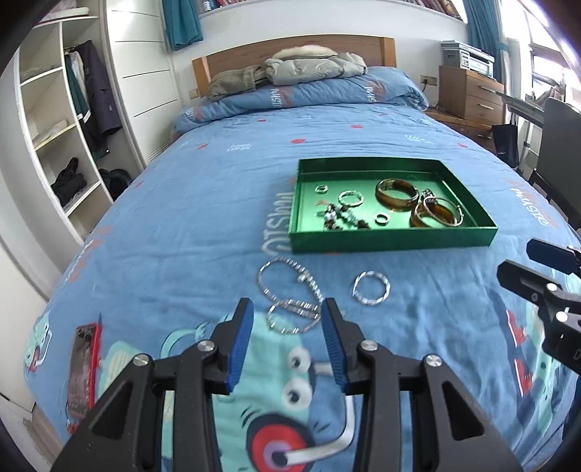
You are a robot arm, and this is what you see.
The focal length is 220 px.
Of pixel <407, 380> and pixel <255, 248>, pixel <255, 248> is lower.
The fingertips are 3.5 inches off the bed.
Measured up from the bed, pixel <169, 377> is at 5.3 inches.
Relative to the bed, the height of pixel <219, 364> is 5.1 inches.
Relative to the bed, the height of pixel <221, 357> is 5.1 inches.
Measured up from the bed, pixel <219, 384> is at 5.2 inches.
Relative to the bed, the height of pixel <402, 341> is 0.0 inches.
